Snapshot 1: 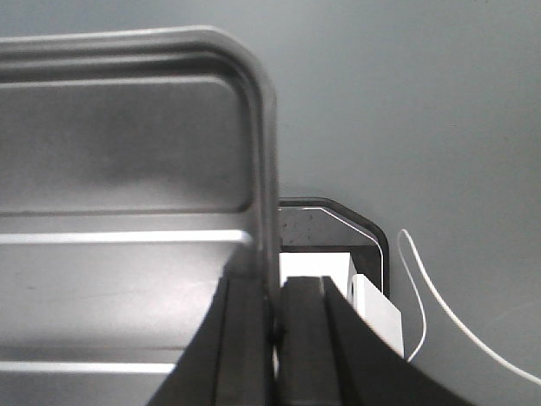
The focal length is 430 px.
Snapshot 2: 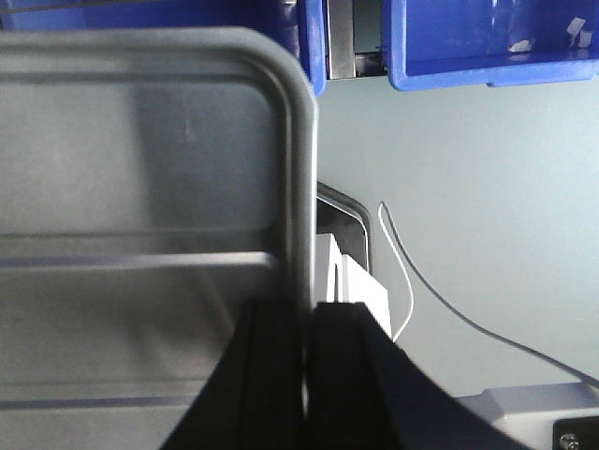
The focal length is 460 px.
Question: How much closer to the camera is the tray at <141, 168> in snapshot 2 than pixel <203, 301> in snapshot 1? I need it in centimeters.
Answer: 3.7 centimetres.

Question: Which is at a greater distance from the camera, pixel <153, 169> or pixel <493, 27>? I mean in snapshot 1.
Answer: Pixel <493, 27>.

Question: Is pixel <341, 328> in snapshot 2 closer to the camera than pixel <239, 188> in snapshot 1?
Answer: Yes.

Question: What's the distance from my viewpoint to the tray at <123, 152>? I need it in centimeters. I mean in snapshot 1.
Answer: 13.3 centimetres.

